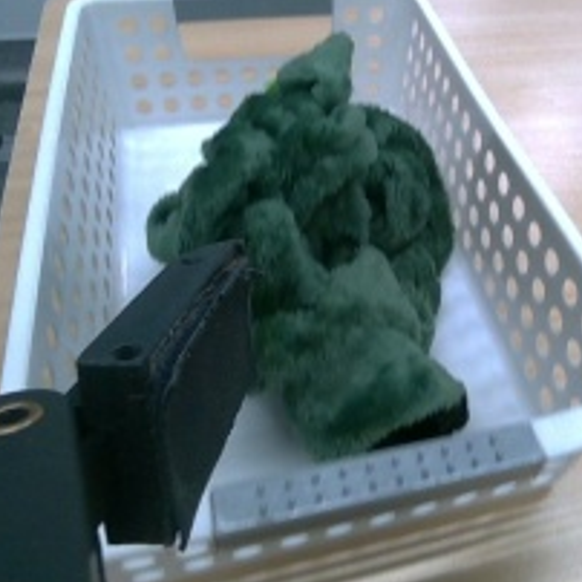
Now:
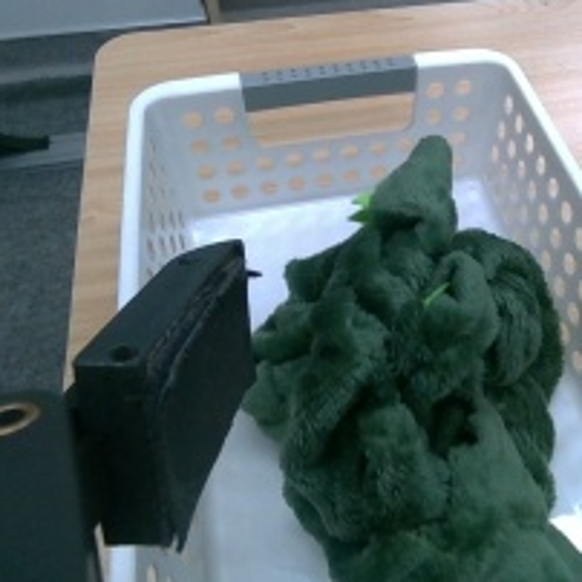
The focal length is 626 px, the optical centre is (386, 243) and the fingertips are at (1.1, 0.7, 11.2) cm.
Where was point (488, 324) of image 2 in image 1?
[363, 146]
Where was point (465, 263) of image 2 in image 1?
[350, 109]
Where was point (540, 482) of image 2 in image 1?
[421, 317]
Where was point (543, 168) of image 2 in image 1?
[446, 87]
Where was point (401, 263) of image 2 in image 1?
[295, 106]
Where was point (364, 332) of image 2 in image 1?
[253, 141]
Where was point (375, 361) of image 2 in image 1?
[261, 159]
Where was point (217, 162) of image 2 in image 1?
[149, 72]
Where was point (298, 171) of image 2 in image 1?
[226, 88]
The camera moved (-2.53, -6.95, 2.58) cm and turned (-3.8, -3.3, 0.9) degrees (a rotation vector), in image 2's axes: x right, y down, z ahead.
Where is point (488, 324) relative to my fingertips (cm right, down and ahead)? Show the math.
Match in image 1: (363, 146)
Lens distortion: small
Corrected for the turn = (363, 146) rotated by (3.8, 3.3, -0.9) degrees = (397, 103)
Parallax in y = 103 − 324 = -221 px
Pixels from centre = 103 − 243 = -140 px
Depth = (focal length × move down − pixels from centre × move ahead) / parallax = (626 × (-6.95) − (-140) × 2.58) / (-221) = (-4350.7 − (-361.2)) / (-221) = -3989.5 / (-221) = 18.1 cm
Right of the camera = (x − centre x) × depth / focal length = (488 − 386) × 18.1 / 626 = 2.9 cm
Down from the camera = (y − centre y) × depth / focal length = (324 − 243) × 18.1 / 626 = 2.3 cm
From the fingertips = (right, down, depth) − fingertips = (2.9, 2.3, 18.1) − (1.1, 0.7, 11.2) = (1.8, 1.6, 6.9) cm
Between the fingers? no
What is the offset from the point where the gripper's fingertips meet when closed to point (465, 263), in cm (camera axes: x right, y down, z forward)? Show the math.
Match in image 1: (350, 109)
Lens distortion: small
Corrected for the turn = (350, 109) rotated by (3.8, 3.3, -0.9) degrees = (383, 65)
Parallax in y = 65 − 263 = -198 px
Pixels from centre = 65 − 243 = -178 px
Depth = (focal length × move down − pixels from centre × move ahead) / parallax = (626 × (-6.95) − (-178) × 2.58) / (-198) = (-4350.7 − (-459.24)) / (-198) = -3891.46 / (-198) = 19.7 cm
Right of the camera = (x − centre x) × depth / focal length = (465 − 386) × 19.7 / 626 = 2.5 cm
Down from the camera = (y − centre y) × depth / focal length = (263 − 243) × 19.7 / 626 = 0.6 cm
From the fingertips = (right, down, depth) − fingertips = (2.5, 0.6, 19.7) − (1.1, 0.7, 11.2) = (1.4, -0.1, 8.5) cm
Between the fingers? no
